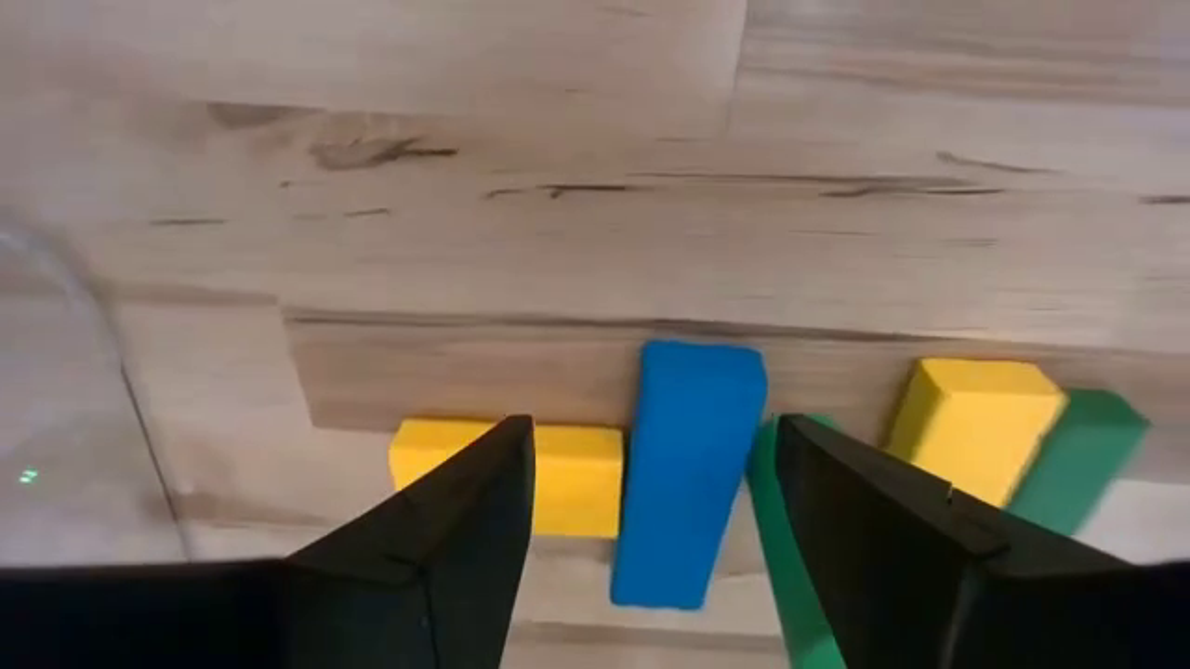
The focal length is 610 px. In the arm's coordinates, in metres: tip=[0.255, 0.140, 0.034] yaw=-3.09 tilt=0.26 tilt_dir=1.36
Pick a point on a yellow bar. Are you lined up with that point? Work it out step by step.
Yellow bar: pixel (581, 452)
Where the gripper would land: (665, 312)
Offset right in the image ≈ -0.020 m
Offset up in the image ≈ -0.035 m
Image right, in the arm's axes = (cos(yaw), sin(yaw)) = (cos(-3.09), sin(-3.09)) = (-0.999, -0.052)
Image up, in the arm's axes = (-sin(yaw), cos(yaw)) = (0.052, -0.999)
Move = offset right * image right + offset up * image up = -0.020 * (-0.999, -0.052) + (-0.035) * (0.052, -0.999) = (0.018, 0.036) m
Target = tip + move = (0.255, 0.140) + (0.018, 0.036) = (0.273, 0.176) m
Length of the move = sqrt(0.018^2 + 0.036^2) = 0.040 m
Lined up (within 0.02 m)? 0.040 >= 0.02, so no
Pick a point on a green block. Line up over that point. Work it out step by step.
Green block: pixel (1092, 439)
Where the gripper would land: (665, 312)
Offset right in the image ≈ 0.103 m
Offset up in the image ≈ -0.024 m
Image right, in the arm's axes = (cos(yaw), sin(yaw)) = (cos(-3.09), sin(-3.09)) = (-0.999, -0.052)
Image up, in the arm's axes = (-sin(yaw), cos(yaw)) = (0.052, -0.999)
Move = offset right * image right + offset up * image up = 0.103 * (-0.999, -0.052) + (-0.024) * (0.052, -0.999) = (-0.104, 0.019) m
Target = tip + move = (0.255, 0.140) + (-0.104, 0.019) = (0.151, 0.159) m
Length of the move = sqrt((-0.104)^2 + 0.019^2) = 0.106 m
Lined up to begin with (within 0.02 m)? 0.106 >= 0.02, so no
